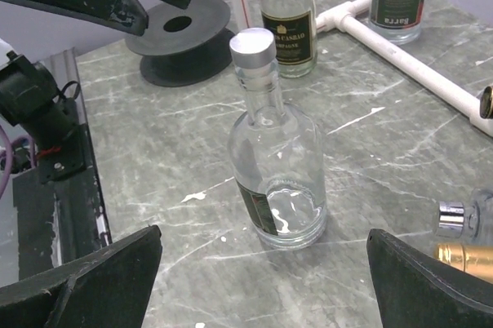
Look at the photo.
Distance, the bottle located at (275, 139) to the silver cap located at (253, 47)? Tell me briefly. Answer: roughly 3.3 inches
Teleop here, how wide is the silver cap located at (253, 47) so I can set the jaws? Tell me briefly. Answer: The silver cap located at (253, 47): about 1.2 inches.
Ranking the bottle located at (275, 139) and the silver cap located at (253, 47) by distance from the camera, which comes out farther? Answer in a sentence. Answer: The bottle is the more distant one.
